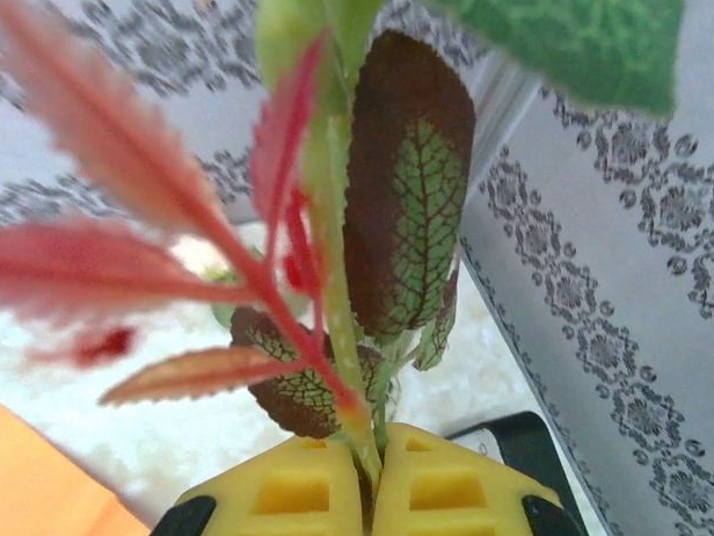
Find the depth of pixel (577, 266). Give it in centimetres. About 41.2 centimetres
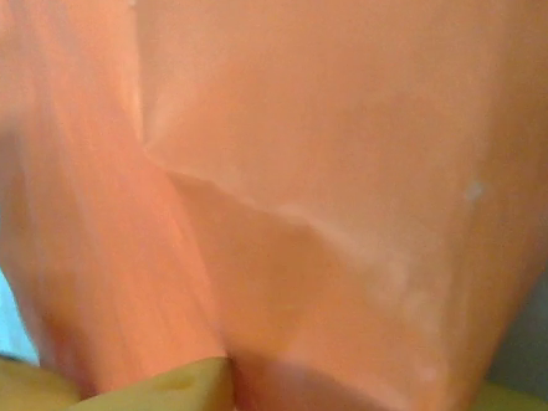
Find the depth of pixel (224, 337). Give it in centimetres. About 11.1 centimetres
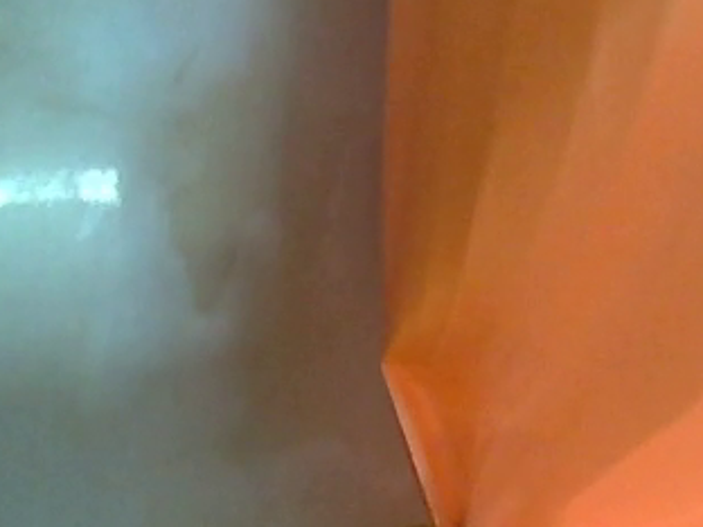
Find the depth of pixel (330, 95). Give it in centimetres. About 9.5 centimetres
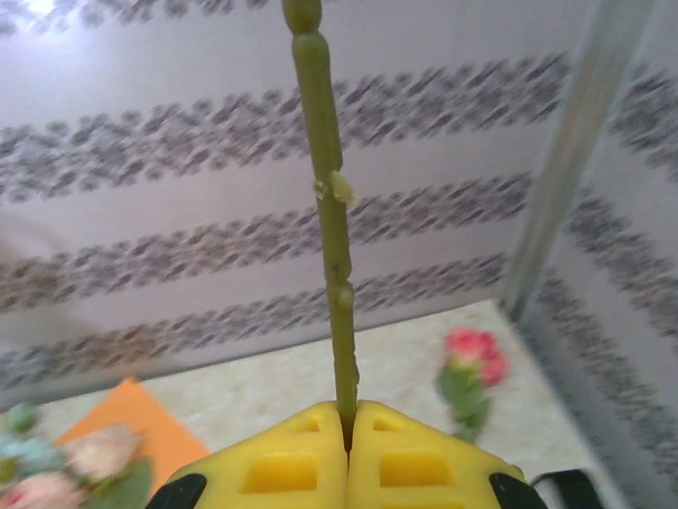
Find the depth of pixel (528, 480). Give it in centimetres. About 49.6 centimetres
